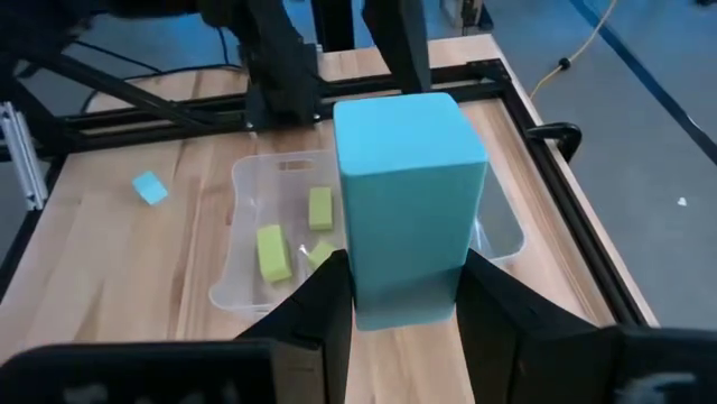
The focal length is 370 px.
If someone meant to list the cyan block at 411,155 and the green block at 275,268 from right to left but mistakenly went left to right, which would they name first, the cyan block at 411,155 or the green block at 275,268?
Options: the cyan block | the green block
the green block
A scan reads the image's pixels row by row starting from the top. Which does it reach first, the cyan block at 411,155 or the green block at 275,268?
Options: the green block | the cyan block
the cyan block
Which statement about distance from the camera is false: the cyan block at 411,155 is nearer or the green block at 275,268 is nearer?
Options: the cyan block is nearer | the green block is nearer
the green block is nearer
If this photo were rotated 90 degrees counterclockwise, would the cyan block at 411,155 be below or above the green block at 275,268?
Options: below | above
above
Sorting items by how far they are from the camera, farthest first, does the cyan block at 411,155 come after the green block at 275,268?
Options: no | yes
yes
